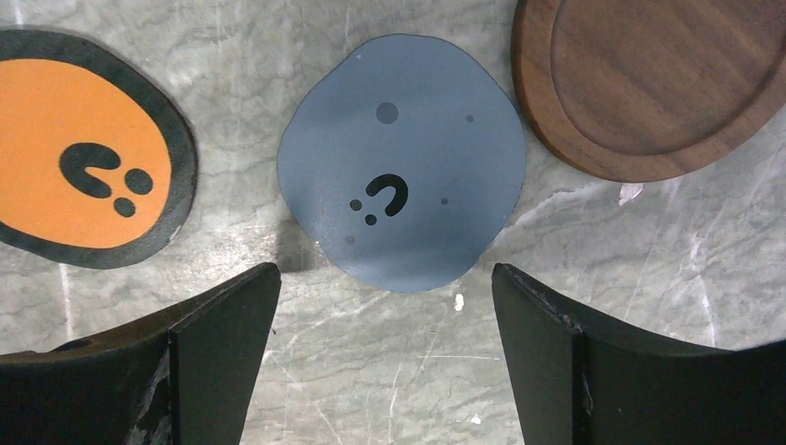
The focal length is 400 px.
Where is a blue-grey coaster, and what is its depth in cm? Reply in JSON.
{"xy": [402, 153], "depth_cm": 13.5}
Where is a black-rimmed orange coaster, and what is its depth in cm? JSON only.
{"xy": [99, 150], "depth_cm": 13.5}
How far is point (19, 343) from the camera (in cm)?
17.1
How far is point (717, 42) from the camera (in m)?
0.119
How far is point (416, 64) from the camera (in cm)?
12.4
